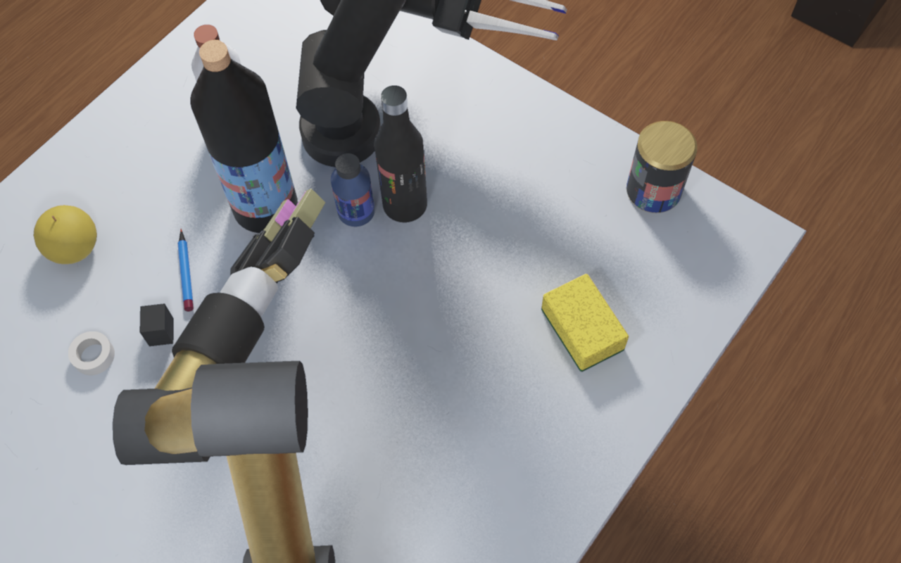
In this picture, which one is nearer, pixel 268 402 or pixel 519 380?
pixel 268 402

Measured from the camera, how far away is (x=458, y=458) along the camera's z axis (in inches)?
46.65

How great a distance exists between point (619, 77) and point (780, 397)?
802 millimetres

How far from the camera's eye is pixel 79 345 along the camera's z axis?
1241 mm

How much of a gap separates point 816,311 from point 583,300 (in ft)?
3.074

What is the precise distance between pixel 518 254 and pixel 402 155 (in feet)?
0.700

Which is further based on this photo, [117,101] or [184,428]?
[117,101]

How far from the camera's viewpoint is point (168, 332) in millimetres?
1239

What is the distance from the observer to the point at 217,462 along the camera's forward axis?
1.187 m

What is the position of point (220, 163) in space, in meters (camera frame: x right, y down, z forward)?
(-0.273, -0.140, 1.196)

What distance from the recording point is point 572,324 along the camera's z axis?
1.217m

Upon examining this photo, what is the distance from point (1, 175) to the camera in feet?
7.085

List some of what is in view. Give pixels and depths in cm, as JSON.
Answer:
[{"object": "block", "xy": [156, 324], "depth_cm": 122.4}, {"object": "marker", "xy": [185, 273], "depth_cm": 129.0}]

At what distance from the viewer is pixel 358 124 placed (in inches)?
53.25

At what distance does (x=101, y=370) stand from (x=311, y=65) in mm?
457

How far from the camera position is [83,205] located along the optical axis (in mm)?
1354

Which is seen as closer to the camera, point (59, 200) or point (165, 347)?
point (165, 347)

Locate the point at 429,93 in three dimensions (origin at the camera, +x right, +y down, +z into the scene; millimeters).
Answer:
(-29, -266, 1432)
